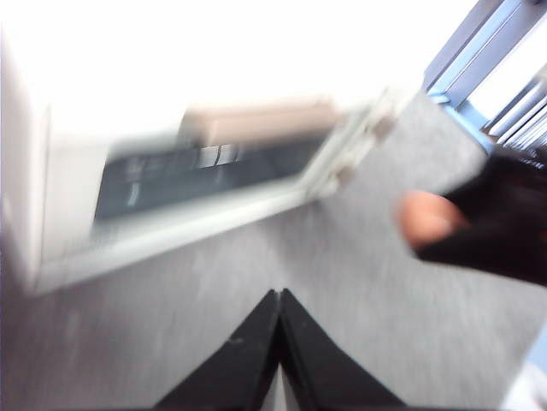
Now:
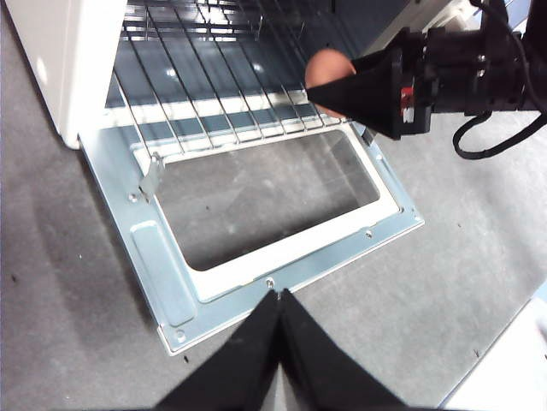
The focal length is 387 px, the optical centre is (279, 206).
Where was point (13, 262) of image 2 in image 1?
out of view
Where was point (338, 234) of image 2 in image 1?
hidden
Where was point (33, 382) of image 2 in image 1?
out of view
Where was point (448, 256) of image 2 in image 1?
[426, 330]
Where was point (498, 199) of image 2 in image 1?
hidden
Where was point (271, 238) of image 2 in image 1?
hidden
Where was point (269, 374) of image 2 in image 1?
on the gripper
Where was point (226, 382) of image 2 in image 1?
on the gripper
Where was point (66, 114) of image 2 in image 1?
[29, 249]
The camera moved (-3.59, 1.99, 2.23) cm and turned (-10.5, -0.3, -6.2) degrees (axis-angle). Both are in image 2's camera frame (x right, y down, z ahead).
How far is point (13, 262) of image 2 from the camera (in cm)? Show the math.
Match in image 1: out of view, so can't triangulate
Depth ≈ 25.3 cm
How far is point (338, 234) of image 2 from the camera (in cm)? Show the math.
Match in image 1: hidden, so can't triangulate
Depth ≈ 34.9 cm
